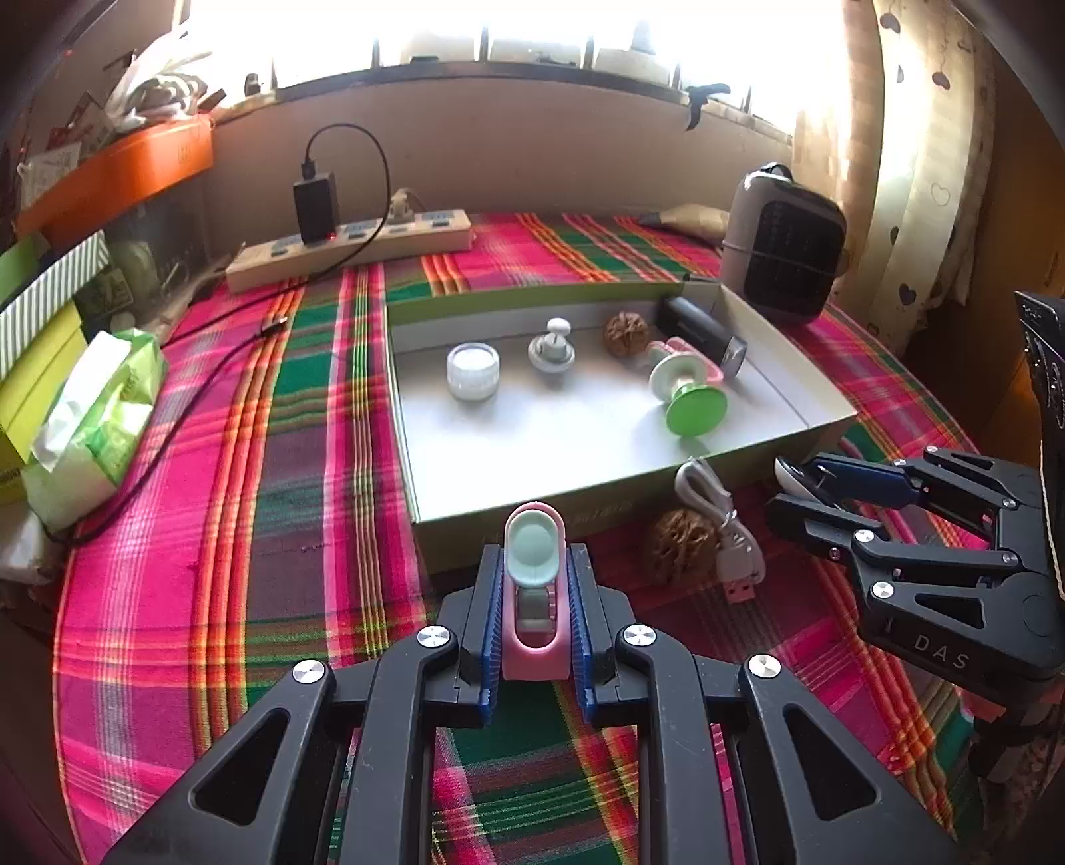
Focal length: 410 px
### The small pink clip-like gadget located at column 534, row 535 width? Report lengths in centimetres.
About 1.6 cm.

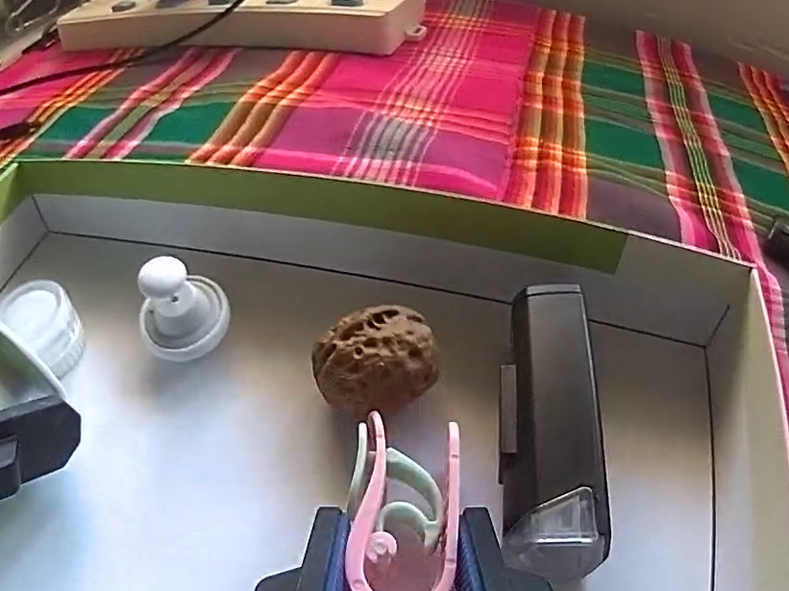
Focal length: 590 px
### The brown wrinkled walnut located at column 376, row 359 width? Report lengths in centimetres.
About 2.9 cm.

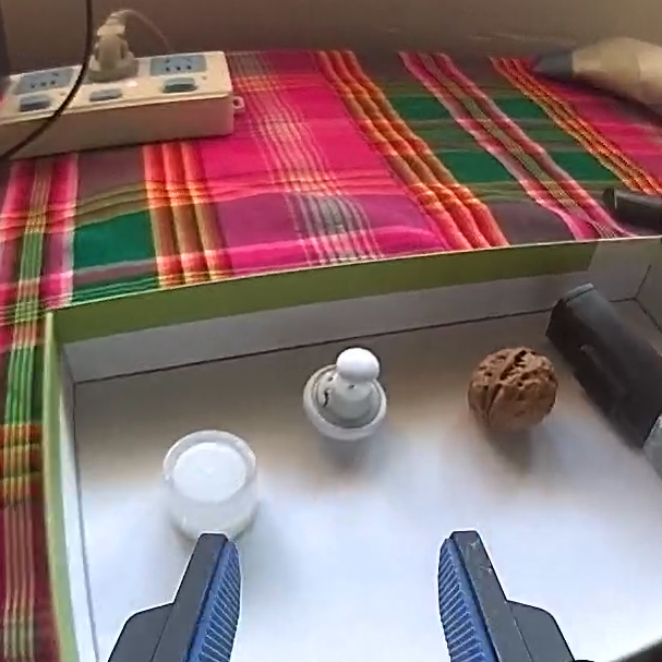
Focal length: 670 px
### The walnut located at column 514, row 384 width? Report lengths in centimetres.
About 2.9 cm.

